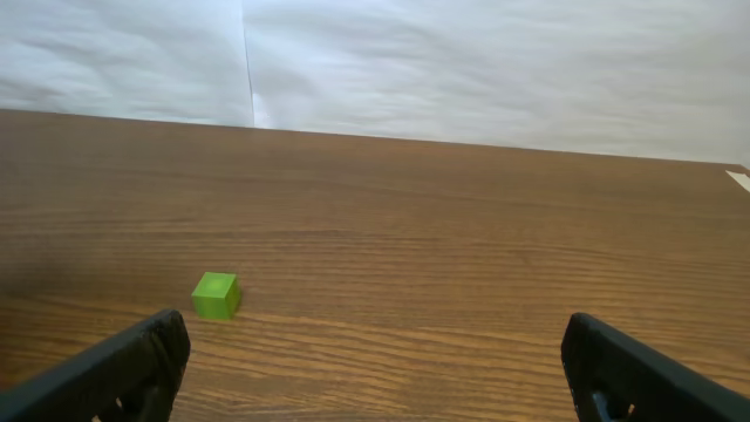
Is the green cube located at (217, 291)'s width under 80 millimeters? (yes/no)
Yes.

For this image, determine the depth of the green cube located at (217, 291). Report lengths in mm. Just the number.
305

